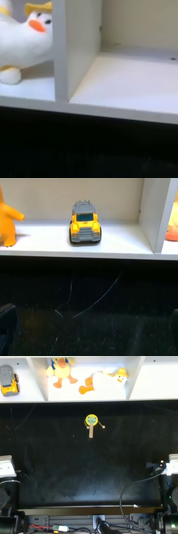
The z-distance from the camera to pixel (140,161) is 36.1 cm.
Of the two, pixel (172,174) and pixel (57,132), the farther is pixel (57,132).
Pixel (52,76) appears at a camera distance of 37.1 cm.
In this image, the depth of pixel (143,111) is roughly 30.8 cm.
